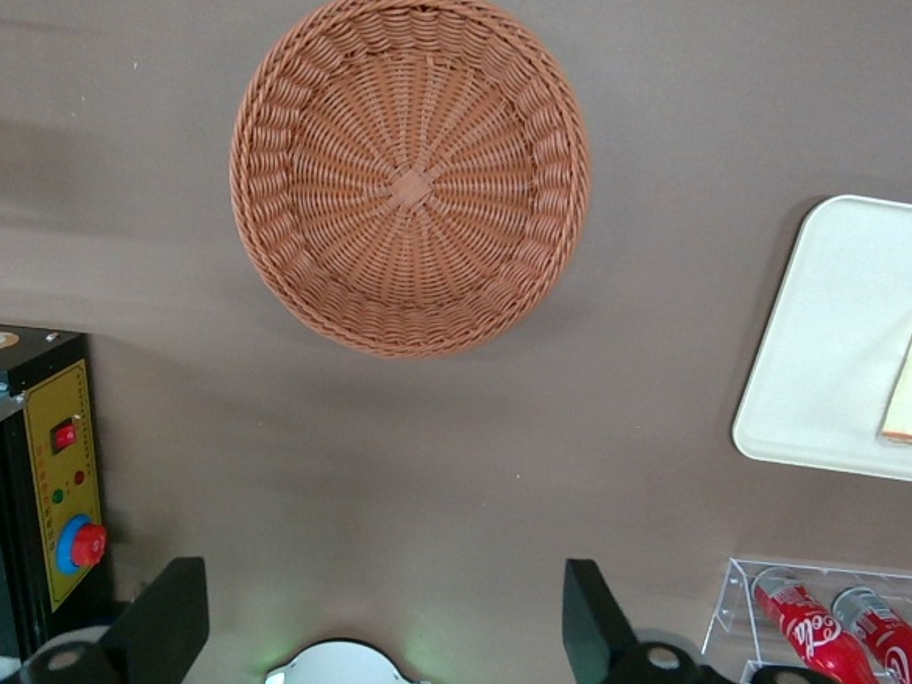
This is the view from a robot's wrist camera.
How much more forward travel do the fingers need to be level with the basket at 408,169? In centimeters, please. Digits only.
39.8
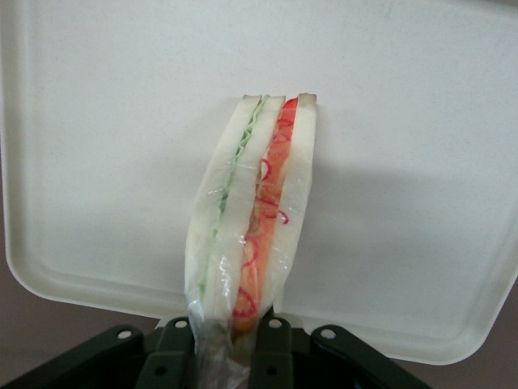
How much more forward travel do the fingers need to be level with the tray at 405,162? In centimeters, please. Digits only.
6.7
